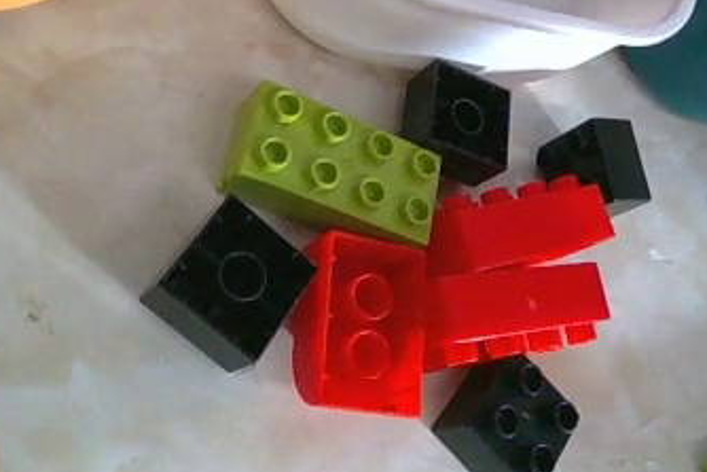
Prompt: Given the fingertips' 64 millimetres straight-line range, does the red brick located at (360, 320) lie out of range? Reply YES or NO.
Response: YES.

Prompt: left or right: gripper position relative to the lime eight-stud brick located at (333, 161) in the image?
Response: Right.

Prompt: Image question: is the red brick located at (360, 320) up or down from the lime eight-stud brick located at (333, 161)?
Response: Down.

